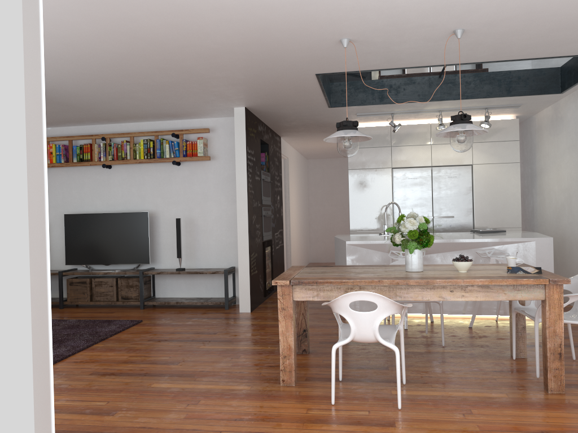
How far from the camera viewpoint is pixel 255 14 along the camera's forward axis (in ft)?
10.8

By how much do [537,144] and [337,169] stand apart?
5476mm

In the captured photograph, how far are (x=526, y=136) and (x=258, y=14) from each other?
5.65m

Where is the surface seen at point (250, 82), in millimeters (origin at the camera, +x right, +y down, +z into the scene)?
(-385, -1333, 4978)

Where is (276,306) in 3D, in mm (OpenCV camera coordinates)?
(-157, 1162, 6460)

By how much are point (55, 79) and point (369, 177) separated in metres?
4.36

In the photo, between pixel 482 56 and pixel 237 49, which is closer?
pixel 237 49

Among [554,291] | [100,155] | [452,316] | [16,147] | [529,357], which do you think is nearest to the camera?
[16,147]

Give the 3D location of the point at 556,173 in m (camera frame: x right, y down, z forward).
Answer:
(3.40, -0.54, 6.37)

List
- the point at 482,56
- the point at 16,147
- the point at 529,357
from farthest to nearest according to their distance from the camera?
1. the point at 482,56
2. the point at 529,357
3. the point at 16,147

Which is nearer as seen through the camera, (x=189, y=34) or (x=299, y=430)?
(x=299, y=430)

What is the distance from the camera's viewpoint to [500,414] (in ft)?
9.45

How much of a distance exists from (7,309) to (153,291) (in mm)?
5330

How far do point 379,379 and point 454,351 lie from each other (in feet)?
3.23

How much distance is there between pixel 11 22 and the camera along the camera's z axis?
1.66m

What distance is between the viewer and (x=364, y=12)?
3311mm

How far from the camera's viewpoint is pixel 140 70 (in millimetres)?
4460

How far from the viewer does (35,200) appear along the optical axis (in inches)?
66.8

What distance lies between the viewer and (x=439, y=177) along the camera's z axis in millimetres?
7207

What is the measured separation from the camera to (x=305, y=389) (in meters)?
3.38

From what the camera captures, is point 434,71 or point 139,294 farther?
point 139,294

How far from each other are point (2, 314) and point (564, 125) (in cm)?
631

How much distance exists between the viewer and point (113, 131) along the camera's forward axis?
6.95 meters
